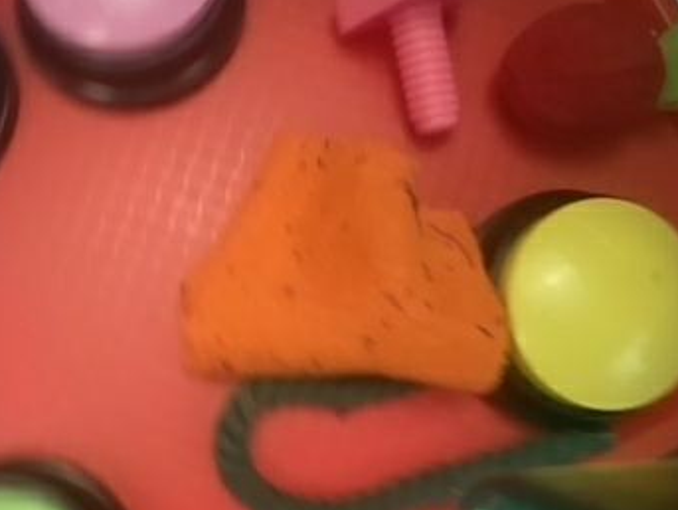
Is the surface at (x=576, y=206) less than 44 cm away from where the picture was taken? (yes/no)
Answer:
Yes.
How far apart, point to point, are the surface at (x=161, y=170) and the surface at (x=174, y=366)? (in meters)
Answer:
About 0.074 m.
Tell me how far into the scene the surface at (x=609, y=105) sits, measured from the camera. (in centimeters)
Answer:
About 25.4 cm.
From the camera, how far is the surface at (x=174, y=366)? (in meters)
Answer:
About 0.231 m.
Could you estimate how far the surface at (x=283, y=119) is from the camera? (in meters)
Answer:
About 0.256 m.
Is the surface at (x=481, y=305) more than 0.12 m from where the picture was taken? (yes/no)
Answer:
Yes.
